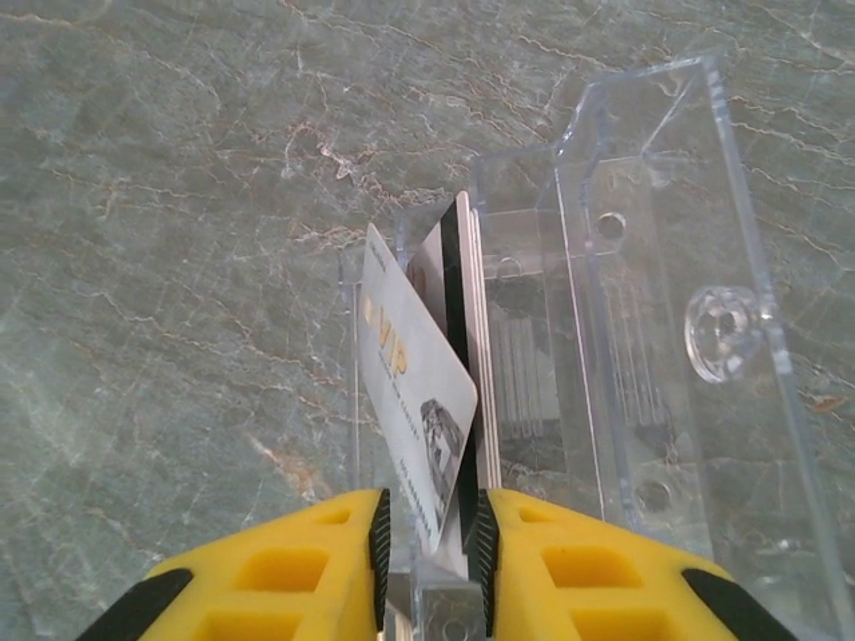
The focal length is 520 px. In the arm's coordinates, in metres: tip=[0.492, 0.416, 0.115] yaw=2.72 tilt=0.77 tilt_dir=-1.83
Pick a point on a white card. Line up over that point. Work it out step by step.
White card: at (414, 387)
Where the gripper would land: (454, 505)
Error right in the picture ~ -0.010 m
Error up in the picture ~ 0.028 m
Picture right, in the arm's axes = (cos(yaw), sin(yaw)) = (cos(2.72), sin(2.72)) = (-0.912, 0.409)
Picture up, in the arm's axes = (-sin(yaw), cos(yaw)) = (-0.409, -0.912)
Move = error right * picture right + error up * picture up = -0.010 * (-0.912, 0.409) + 0.028 * (-0.409, -0.912) = (-0.002, -0.030) m
New position = tip + move = (0.492, 0.416) + (-0.002, -0.030) = (0.490, 0.386) m
Length of the move = sqrt((-0.002)**2 + (-0.030)**2) = 0.030 m
Lined up already (within 0.02 m)? 0.030 >= 0.02, so no
